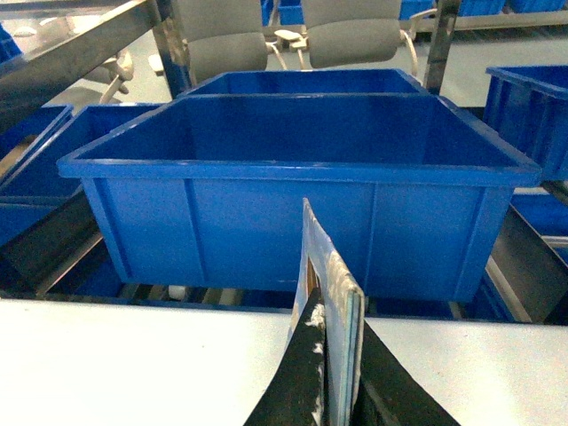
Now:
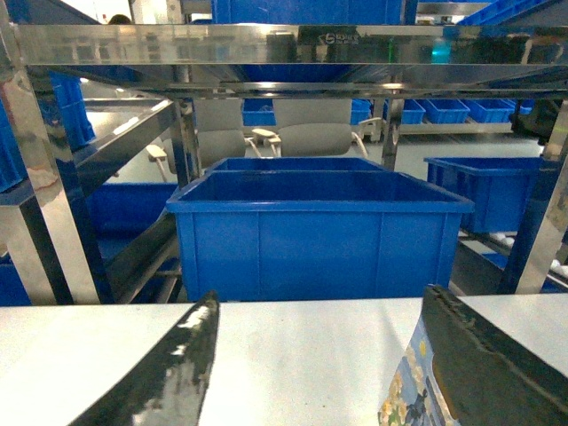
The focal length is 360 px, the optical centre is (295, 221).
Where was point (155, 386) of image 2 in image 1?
on the gripper
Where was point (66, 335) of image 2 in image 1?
out of view
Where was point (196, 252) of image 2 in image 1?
[116, 228]
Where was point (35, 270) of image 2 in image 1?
out of view
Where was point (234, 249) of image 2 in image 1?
[164, 226]
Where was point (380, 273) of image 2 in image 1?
[374, 265]
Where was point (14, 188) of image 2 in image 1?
out of view
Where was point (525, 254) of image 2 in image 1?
out of view
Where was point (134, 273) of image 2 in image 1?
[84, 232]
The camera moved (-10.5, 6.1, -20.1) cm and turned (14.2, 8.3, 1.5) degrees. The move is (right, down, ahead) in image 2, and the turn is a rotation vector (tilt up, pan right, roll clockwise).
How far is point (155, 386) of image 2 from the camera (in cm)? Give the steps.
Match in image 1: it moves with the camera, so can't triangulate
Estimated depth ≈ 6.5 cm
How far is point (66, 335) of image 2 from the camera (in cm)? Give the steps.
Match in image 1: out of view, so can't triangulate
Estimated depth ≈ 44.4 cm
